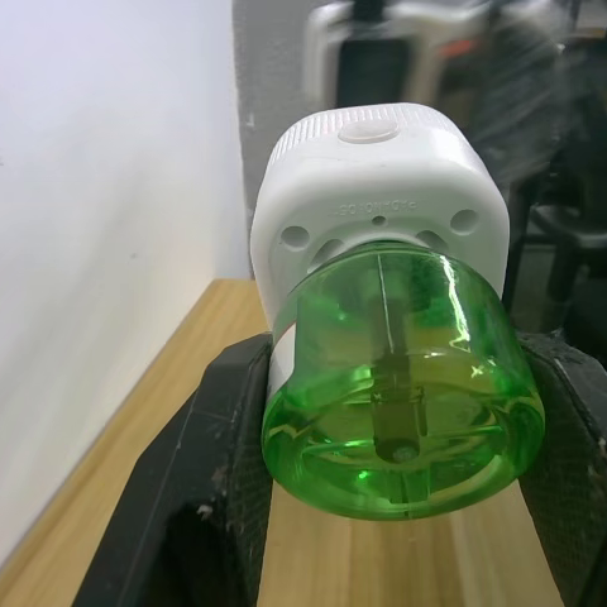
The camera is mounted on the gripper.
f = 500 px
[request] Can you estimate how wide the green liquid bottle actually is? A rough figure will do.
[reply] 4 centimeters
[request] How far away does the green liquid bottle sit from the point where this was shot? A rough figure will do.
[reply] 7 centimeters
